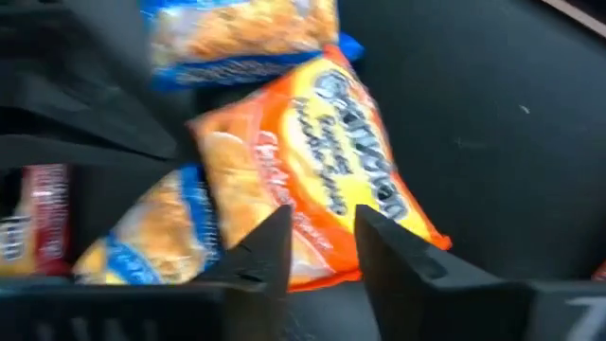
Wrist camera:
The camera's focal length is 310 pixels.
The camera is separated from point [174, 23] by twenty-one centimetres.
Point [476, 208] has a depth from the camera of seventeen centimetres.
Looking through the camera, point [370, 86] is about twenty centimetres away.
Point [189, 217] and point [238, 239] are four centimetres apart.
The range offset of point [141, 30] beyond point [238, 239] is ten centimetres.
From where the picture was taken, point [293, 208] is about sixteen centimetres away.
The distance from the camera to point [189, 217] comes out to nineteen centimetres.
